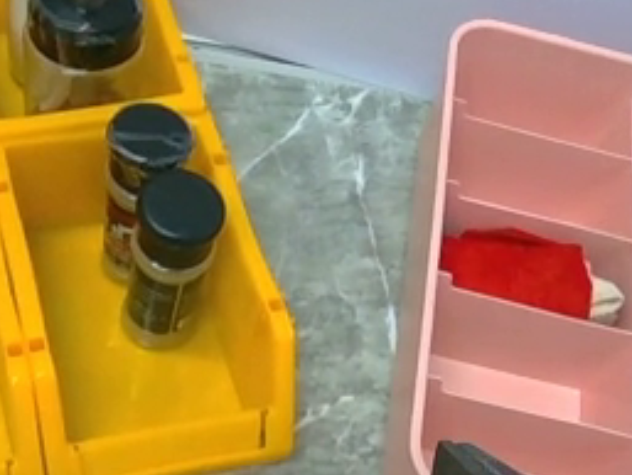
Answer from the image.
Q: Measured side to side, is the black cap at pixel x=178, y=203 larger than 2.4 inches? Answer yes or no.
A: No
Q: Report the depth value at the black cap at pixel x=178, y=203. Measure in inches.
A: 17.3 inches
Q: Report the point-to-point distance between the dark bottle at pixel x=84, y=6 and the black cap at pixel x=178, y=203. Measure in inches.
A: 4.6 inches
